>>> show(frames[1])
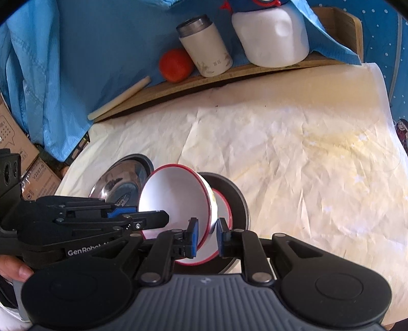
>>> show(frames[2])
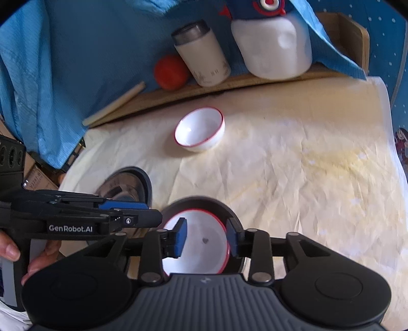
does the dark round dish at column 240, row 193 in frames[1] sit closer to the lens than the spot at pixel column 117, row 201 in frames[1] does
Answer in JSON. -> {"estimate": true}
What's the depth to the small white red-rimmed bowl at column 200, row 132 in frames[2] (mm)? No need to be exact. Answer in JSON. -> {"estimate_mm": 336}
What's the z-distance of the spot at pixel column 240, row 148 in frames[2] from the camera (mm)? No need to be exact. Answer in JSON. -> {"estimate_mm": 287}
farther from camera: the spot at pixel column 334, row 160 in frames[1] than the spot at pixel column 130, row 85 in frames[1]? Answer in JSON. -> {"estimate": false}
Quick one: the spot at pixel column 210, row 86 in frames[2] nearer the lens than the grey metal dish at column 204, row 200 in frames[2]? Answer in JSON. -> {"estimate": false}
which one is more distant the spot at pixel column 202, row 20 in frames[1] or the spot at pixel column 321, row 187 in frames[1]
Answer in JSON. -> {"estimate": "spot at pixel column 202, row 20 in frames[1]"}
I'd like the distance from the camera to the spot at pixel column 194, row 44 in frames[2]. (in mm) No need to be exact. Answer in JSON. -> {"estimate_mm": 225}
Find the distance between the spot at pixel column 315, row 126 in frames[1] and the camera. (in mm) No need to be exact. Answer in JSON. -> {"estimate_mm": 239}
